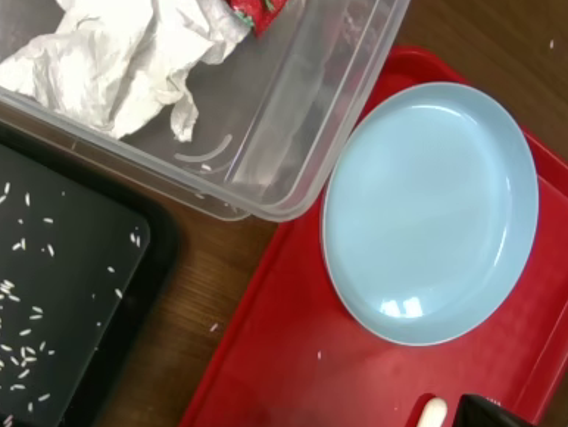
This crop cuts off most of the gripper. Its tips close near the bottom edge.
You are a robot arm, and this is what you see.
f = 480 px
How far do the fingertips need to slide left or right to match up with the bowl at (431, 199)? Answer: 154 mm to the right
What's the approach distance from the fingertips to the bowl at (431, 199)? Answer: Approx. 264 mm
